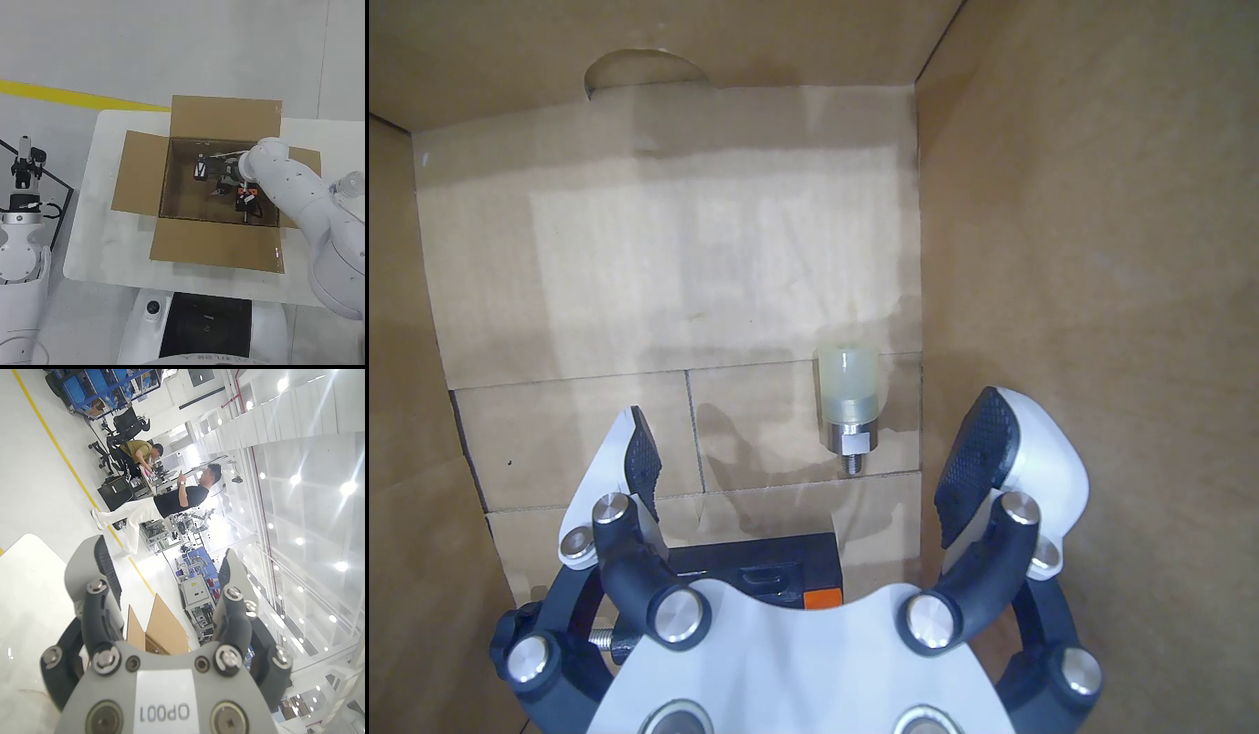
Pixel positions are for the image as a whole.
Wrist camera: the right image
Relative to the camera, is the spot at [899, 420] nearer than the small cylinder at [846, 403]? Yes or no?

No

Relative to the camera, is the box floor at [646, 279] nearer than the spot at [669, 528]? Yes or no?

Yes

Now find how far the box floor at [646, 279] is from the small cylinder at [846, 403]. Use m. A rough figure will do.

0.11 m

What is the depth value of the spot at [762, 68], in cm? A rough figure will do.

13 cm

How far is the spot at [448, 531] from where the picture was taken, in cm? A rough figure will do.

14 cm

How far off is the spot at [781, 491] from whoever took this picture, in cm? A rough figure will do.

18 cm

